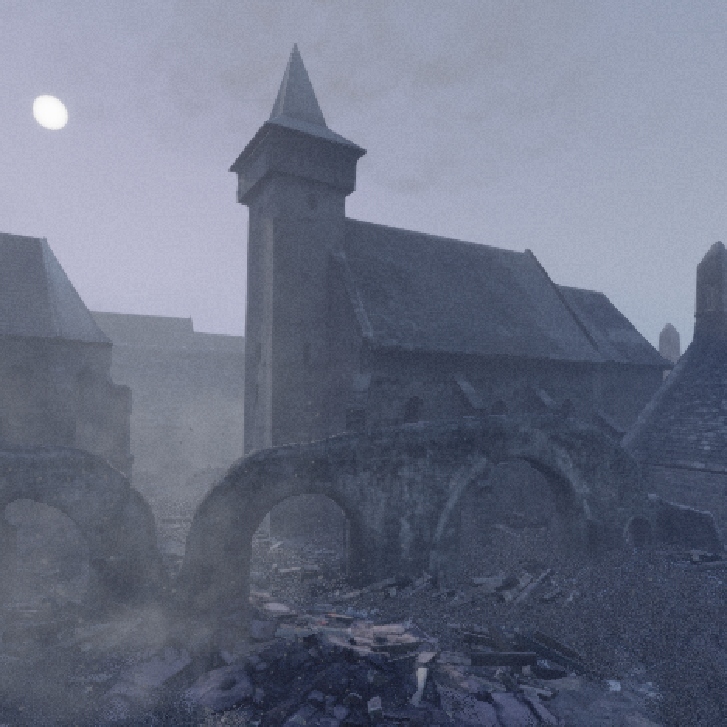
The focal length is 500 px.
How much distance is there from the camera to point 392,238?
23123 millimetres

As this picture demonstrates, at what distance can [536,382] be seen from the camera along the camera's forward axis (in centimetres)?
2218

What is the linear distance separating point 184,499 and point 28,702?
1473 centimetres

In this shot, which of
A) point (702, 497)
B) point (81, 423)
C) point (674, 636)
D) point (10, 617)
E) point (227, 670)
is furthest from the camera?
point (81, 423)

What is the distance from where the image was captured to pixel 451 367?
64.8ft

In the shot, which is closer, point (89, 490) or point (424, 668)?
point (424, 668)

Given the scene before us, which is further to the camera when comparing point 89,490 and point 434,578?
point 434,578

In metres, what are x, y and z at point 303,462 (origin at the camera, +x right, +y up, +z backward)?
(-1.52, -2.46, -12.32)

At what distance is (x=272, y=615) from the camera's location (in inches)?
445

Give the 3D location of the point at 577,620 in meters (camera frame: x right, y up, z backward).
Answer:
(4.87, -5.89, -11.43)

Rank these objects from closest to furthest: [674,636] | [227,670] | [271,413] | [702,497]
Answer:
[227,670]
[674,636]
[271,413]
[702,497]

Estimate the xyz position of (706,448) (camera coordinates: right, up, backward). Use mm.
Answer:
(13499, -3349, -20152)

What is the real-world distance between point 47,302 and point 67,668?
54.2 feet

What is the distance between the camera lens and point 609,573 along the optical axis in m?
14.5

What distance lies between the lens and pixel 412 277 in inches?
856

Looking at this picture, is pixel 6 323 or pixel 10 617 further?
pixel 6 323

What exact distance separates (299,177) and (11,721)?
17.9 m

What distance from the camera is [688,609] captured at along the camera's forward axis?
12.0m

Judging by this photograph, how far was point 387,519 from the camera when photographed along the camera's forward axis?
43.6 feet

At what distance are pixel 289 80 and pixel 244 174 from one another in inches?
168

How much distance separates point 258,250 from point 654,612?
17.6 metres

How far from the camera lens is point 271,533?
17999mm

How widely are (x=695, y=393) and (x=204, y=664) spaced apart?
896 inches
